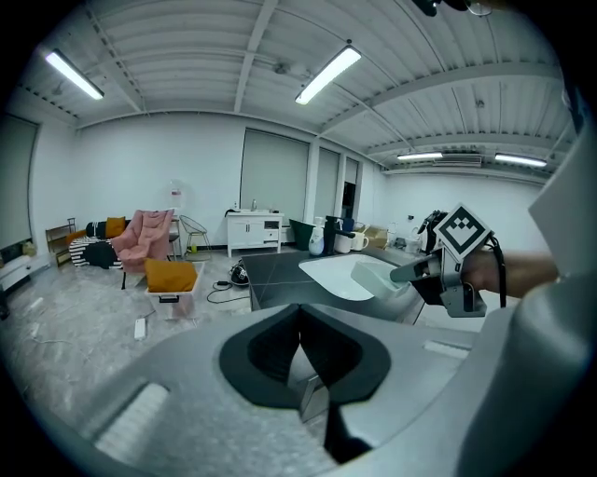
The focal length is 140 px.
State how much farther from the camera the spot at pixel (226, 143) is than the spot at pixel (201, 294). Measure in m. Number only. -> 1.00
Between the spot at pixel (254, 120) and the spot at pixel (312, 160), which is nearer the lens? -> spot at pixel (254, 120)
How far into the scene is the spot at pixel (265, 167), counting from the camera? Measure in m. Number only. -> 2.87
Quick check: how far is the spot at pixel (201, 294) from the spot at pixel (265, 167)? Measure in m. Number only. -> 2.72
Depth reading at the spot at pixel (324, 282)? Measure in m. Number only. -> 0.41
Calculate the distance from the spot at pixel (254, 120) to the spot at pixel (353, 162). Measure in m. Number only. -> 3.13
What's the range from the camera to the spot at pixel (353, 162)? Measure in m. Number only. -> 4.01
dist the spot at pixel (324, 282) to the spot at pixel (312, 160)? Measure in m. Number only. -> 3.50
